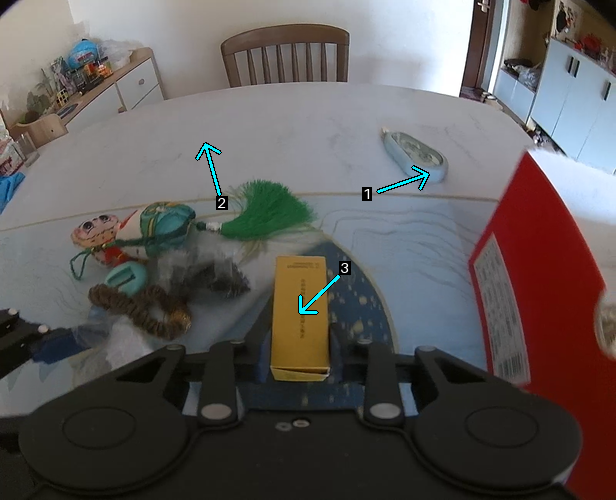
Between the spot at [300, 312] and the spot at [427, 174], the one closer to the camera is the spot at [300, 312].
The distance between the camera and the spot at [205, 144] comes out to 12.9 inches.
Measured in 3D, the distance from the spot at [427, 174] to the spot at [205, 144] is 10.4 inches.
